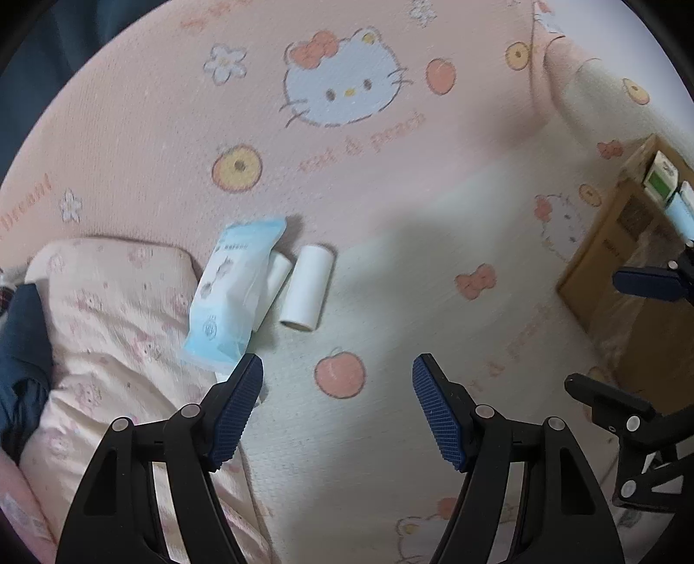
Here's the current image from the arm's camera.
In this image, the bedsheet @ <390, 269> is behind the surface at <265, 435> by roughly 0.06 m.
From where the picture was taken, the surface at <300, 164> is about 0.31 m away.
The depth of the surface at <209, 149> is 0.27 m.
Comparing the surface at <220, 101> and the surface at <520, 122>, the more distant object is the surface at <520, 122>.
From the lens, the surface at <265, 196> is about 0.33 m away.
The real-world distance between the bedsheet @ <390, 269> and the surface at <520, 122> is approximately 0.35 m.
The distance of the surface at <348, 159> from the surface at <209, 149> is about 0.18 m.
